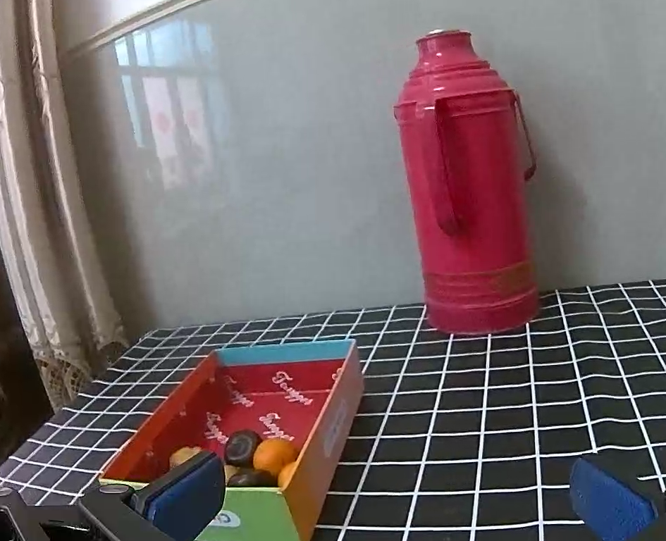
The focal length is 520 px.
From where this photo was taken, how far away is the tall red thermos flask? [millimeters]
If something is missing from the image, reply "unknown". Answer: 555
